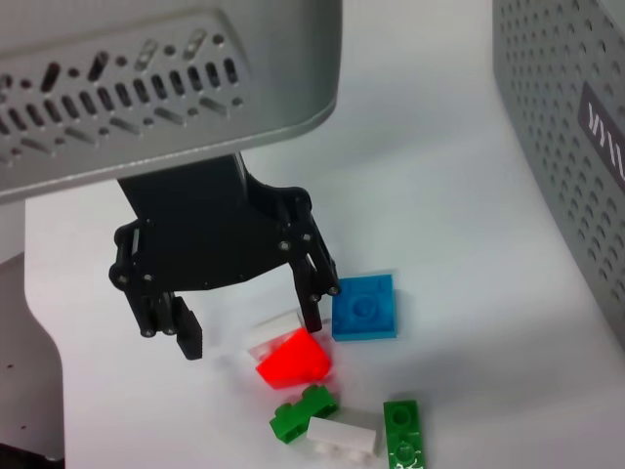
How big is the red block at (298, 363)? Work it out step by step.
True size ≈ 3.1 cm
Edge pixels: (272, 386), (319, 346)
Size in pixels = sqrt((319 - 272)^2 + (386 - 346)^2) = 62 px
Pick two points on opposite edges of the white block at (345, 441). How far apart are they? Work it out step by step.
True size ≈ 3.1 cm
Edge pixels: (307, 432), (374, 448)
Size in pixels = sqrt((374 - 307)^2 + (448 - 432)^2) = 69 px
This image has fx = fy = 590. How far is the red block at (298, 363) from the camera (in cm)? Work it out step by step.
Depth = focal length * true size / size in pixels = 590 * 3.1 / 62 = 29.5 cm
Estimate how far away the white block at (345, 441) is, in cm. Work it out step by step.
Depth = focal length * true size / size in pixels = 590 * 3.1 / 69 = 26.5 cm
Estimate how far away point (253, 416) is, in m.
0.295
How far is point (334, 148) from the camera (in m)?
0.360
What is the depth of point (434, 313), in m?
0.296
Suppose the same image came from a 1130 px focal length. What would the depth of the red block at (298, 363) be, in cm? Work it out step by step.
Depth = focal length * true size / size in pixels = 1130 * 3.1 / 62 = 56.5 cm
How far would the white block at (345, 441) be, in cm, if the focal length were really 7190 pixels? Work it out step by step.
Depth = focal length * true size / size in pixels = 7190 * 3.1 / 69 = 323.0 cm
